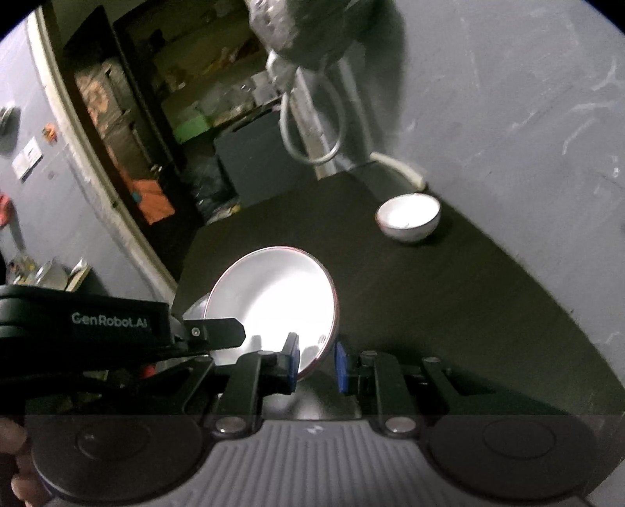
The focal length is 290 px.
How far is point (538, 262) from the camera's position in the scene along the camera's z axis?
0.796 feet

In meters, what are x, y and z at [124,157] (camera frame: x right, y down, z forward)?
(-1.201, -0.699, 1.410)

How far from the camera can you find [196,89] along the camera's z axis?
1616 mm

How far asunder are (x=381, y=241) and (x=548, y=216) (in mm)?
236

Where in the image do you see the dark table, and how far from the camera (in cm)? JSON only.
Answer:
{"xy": [449, 312], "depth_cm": 27.9}

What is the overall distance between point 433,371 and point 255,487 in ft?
0.203

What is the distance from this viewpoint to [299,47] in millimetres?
373

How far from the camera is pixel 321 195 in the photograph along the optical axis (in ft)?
1.935

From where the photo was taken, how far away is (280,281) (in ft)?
0.626

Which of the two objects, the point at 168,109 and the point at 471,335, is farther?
the point at 168,109

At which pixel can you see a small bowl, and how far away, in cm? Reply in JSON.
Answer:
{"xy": [408, 218], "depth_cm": 38.4}

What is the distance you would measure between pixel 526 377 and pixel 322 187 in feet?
1.756

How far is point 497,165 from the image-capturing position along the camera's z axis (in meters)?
0.257

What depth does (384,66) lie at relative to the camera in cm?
39.2

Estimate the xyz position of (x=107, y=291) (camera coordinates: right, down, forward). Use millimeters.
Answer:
(-880, 93, 977)

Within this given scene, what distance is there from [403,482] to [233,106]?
2.169 meters

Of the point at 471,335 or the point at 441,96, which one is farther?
the point at 441,96

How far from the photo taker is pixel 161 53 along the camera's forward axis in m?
1.377

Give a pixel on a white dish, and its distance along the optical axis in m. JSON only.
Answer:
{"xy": [274, 300], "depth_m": 0.191}

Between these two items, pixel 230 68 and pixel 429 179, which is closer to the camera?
pixel 429 179
